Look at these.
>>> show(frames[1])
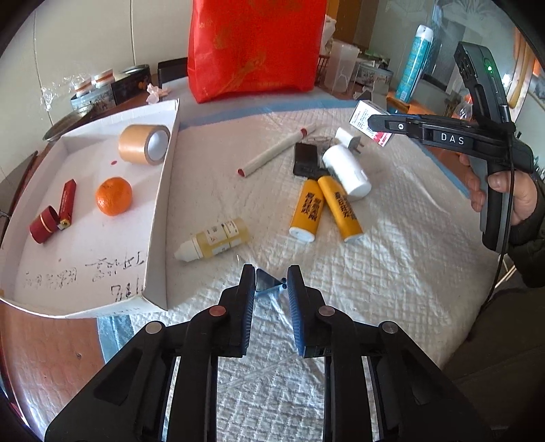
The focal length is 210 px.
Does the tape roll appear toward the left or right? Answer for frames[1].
left
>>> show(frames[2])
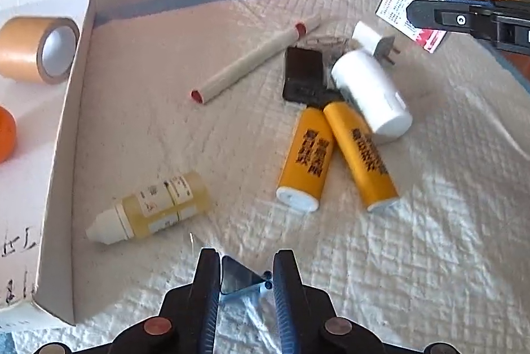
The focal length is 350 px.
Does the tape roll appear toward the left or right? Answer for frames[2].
left
